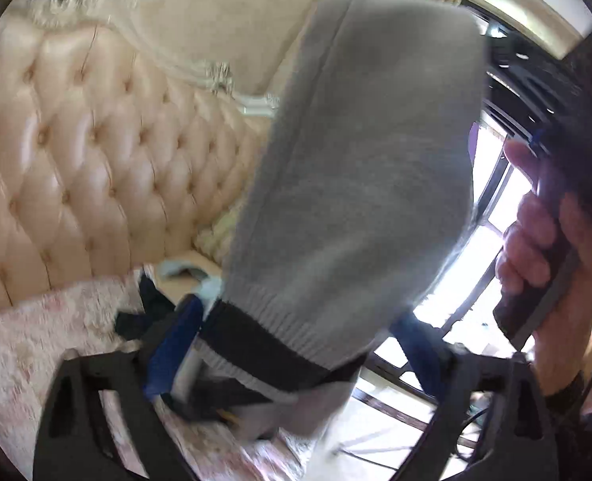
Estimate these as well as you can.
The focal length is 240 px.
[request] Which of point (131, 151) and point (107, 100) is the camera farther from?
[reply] point (131, 151)
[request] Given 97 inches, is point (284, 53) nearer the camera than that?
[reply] yes
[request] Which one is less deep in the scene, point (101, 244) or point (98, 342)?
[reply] point (98, 342)
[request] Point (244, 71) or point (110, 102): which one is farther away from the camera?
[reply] point (244, 71)
